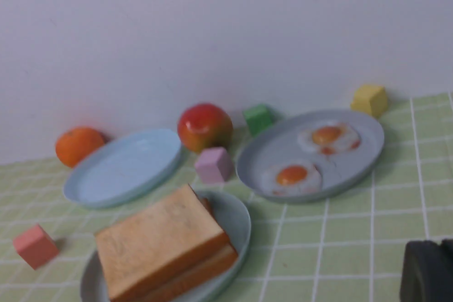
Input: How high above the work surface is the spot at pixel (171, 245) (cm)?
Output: 4.4
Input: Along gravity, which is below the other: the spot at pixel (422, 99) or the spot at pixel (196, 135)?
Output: spot at pixel (422, 99)
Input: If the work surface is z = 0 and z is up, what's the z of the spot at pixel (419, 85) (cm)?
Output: 1.5
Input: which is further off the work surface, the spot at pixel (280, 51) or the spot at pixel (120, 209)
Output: spot at pixel (280, 51)
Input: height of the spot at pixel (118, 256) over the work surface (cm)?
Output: 4.4
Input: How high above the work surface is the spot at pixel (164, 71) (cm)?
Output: 11.1
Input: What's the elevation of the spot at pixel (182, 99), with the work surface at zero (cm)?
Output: 6.1
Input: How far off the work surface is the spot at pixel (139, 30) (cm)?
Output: 17.7
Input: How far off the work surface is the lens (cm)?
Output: 28.9
